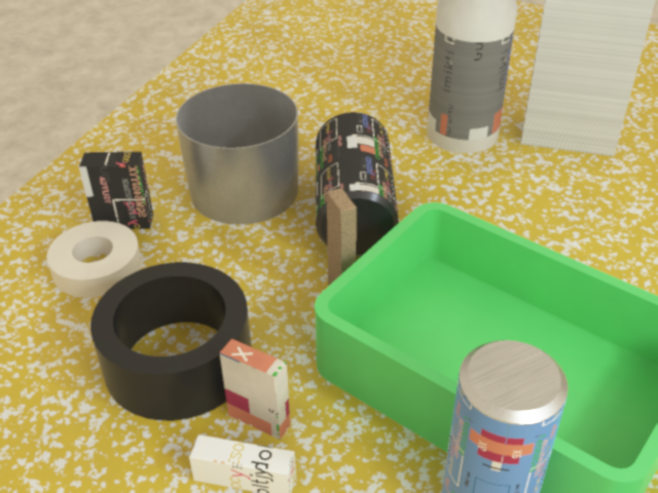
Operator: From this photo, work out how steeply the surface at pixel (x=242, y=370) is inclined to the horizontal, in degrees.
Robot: 90°
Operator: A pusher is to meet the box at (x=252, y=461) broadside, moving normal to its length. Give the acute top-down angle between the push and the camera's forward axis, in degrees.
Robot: 12°
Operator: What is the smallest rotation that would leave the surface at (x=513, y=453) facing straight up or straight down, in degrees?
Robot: 90°
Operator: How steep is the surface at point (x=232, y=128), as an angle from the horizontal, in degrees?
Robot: 88°
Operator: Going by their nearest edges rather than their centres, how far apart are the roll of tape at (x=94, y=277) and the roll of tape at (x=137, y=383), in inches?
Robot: 1.6 inches
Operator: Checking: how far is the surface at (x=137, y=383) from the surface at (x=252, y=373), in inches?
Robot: 3.1 inches
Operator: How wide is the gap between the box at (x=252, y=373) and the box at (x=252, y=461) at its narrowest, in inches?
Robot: 0.9 inches
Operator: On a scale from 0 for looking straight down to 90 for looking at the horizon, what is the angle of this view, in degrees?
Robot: 49°
